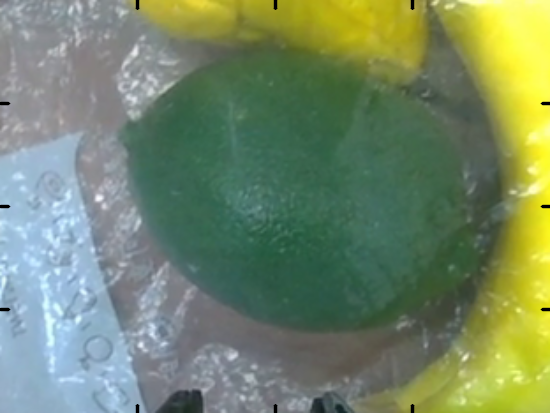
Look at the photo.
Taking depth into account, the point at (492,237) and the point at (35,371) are 15.5 centimetres apart.
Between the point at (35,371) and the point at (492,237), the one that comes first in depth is the point at (492,237).
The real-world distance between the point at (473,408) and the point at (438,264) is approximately 3.4 centimetres.
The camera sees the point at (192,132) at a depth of 17.0 centimetres.
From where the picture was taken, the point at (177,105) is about 17.2 centimetres away.
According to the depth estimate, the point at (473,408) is 17.0 centimetres from the camera.
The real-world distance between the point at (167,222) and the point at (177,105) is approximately 2.6 centimetres.
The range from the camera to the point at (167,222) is 17.7 centimetres.
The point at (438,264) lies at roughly 16.9 centimetres from the camera.
